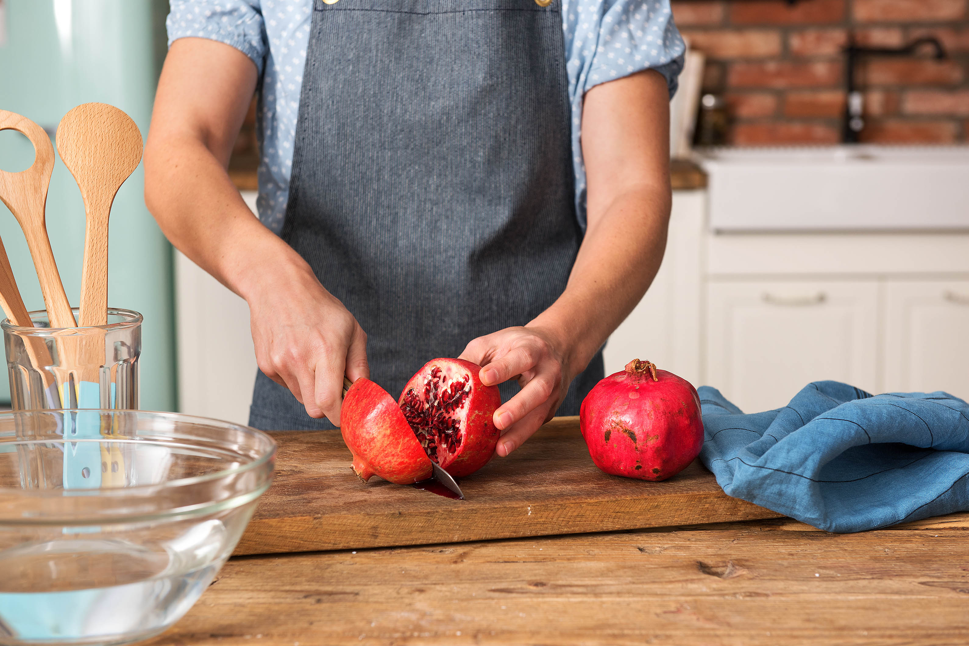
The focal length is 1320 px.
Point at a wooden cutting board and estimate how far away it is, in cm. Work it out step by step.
Position in the image: (488, 506)
Endpoints: (259, 503), (778, 514)
Size in pixels = sqrt((778 - 259)**2 + (514 - 503)**2) = 519 px
Actual size ~ 36.0 cm
Distance from the camera = focal length * actual size / size in pixels = 1320 * 36.0 / 519 = 91.6 cm
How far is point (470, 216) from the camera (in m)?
1.27
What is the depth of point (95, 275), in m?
0.88
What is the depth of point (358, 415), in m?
0.94
